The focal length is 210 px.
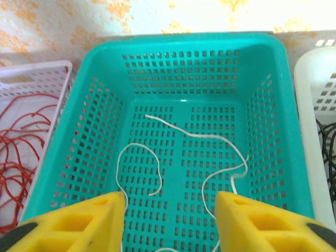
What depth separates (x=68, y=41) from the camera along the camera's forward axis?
1.073ft

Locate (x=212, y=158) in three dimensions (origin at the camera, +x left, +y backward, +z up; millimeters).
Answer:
(-62, -297, -50)

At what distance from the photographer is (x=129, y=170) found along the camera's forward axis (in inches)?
12.42

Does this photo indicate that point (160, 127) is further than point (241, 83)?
Yes

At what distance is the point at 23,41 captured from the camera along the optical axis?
0.34m

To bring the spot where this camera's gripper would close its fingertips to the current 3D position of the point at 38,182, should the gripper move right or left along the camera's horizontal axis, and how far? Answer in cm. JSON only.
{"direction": "left", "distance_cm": 14.0}

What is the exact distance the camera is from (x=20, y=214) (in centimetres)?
30.7

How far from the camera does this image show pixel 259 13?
23.8cm

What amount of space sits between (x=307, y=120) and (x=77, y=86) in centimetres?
26.8

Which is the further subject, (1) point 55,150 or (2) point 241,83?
(2) point 241,83

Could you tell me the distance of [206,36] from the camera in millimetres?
267

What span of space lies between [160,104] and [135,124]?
0.06 metres

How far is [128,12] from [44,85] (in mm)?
220

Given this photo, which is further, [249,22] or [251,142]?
[251,142]

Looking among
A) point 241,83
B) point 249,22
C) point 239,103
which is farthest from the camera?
point 239,103

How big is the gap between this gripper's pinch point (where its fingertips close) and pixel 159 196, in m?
0.20

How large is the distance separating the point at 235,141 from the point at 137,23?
21.6 centimetres

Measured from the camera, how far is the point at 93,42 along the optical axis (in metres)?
0.32

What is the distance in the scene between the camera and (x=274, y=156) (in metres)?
0.22

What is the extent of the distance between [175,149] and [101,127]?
11.5cm

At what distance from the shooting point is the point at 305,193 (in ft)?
0.55

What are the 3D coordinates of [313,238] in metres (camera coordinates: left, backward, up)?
(-0.039, -0.056, -0.031)

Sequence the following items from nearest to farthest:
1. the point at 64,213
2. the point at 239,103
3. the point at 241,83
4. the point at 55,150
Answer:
the point at 64,213 → the point at 55,150 → the point at 241,83 → the point at 239,103

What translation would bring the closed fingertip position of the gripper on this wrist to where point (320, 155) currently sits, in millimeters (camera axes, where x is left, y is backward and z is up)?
(-133, -87, 8)

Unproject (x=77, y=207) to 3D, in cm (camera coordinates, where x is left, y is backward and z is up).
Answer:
(3.4, -7.4, -3.0)

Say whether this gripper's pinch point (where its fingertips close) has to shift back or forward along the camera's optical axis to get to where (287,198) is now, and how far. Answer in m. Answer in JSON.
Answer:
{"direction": "forward", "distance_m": 0.089}

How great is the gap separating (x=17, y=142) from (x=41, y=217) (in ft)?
1.25
